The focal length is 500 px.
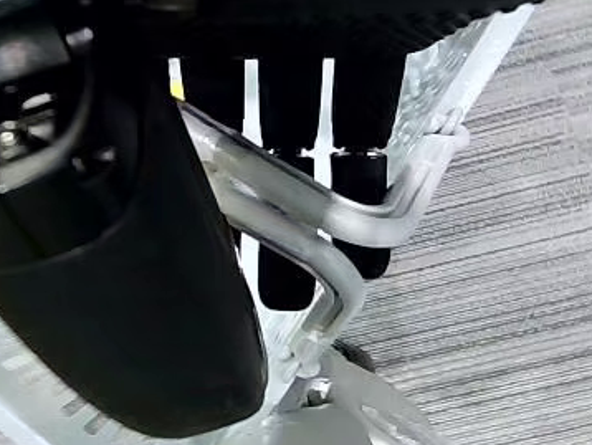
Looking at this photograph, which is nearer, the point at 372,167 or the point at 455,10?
the point at 455,10

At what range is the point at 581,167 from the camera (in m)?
0.649

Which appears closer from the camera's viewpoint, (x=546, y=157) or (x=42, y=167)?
(x=42, y=167)

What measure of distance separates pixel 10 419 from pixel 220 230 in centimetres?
26.8

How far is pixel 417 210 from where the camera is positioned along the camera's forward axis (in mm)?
127

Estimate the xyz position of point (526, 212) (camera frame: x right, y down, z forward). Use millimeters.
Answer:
(281, -13, 642)

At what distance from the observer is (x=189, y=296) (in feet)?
0.234

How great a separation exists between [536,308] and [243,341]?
61.6 cm

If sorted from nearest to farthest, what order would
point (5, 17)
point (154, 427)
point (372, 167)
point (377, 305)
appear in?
point (5, 17)
point (154, 427)
point (372, 167)
point (377, 305)

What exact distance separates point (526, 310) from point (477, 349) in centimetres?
7.6

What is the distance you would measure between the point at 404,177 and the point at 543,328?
567 mm

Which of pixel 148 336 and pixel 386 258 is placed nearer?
pixel 148 336

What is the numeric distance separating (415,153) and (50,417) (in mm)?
261

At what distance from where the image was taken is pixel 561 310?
62.1 cm

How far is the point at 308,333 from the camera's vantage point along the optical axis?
0.152 m

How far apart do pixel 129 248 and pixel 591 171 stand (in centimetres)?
70.4

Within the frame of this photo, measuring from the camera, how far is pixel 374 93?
110 millimetres

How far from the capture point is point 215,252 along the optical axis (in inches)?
2.90

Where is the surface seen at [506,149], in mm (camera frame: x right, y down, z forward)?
(264, -93, 656)

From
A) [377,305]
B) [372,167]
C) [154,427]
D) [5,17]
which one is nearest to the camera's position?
[5,17]

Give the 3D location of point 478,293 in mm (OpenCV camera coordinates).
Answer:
(219, 85, 627)

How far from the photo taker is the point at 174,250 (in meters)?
0.066

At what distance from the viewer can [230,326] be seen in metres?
0.081
